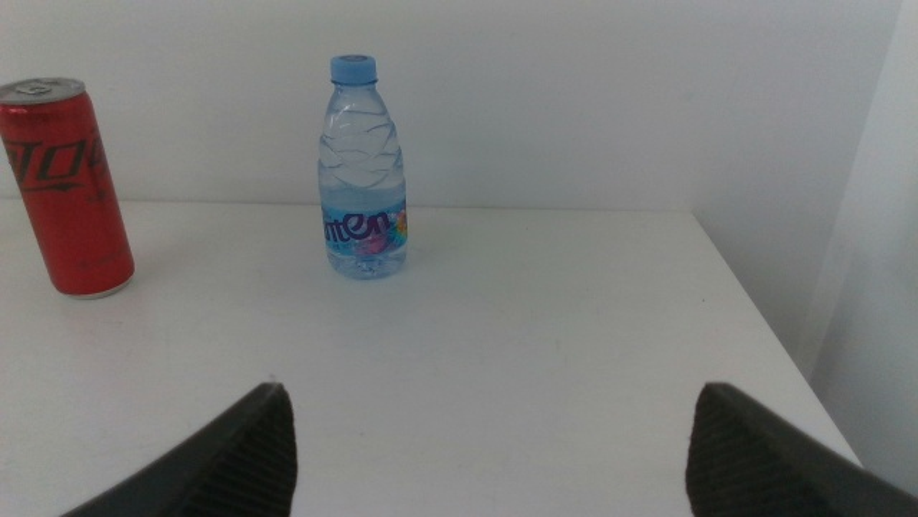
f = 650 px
Query: How far must you still advance to be level with the red can at [62, 185]?
A. 32.9 centimetres B. 7.3 centimetres C. 15.5 centimetres D. 70.0 centimetres
Result: A
Query: The red can at [62, 185] is on the left or the right of the end effector?
A. right B. left
Result: B
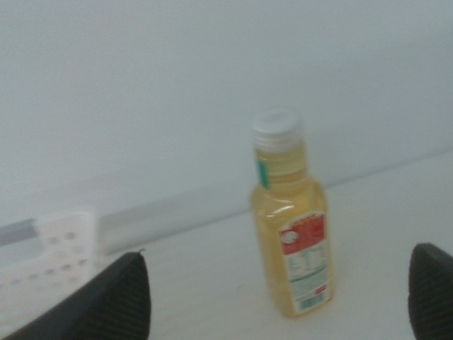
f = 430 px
Query: How far must you still advance to be level with the yellow juice bottle at [289, 227]?
A. 9.0 centimetres B. 19.5 centimetres C. 1.9 centimetres D. 4.2 centimetres
Result: B
Query: The yellow juice bottle at [289, 227] is on the left or the right of the end effector?
A. left B. right
Result: B
